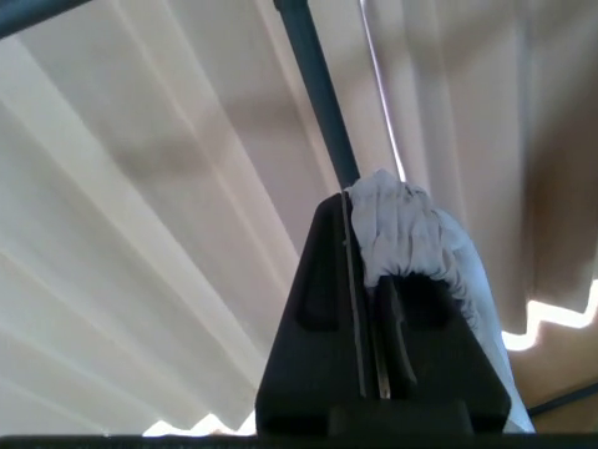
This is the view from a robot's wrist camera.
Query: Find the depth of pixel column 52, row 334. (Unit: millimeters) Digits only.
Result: 733
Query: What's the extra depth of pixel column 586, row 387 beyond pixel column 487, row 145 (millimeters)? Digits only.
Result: 327
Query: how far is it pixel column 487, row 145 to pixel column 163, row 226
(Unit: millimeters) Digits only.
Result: 487
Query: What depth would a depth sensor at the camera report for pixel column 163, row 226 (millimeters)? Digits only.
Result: 602
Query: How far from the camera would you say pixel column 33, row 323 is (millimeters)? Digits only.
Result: 711
